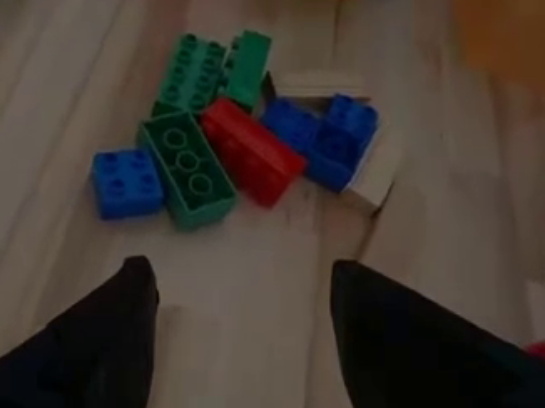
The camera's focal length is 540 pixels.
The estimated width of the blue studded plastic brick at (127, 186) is 33 mm.
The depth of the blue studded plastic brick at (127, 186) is 286 mm.
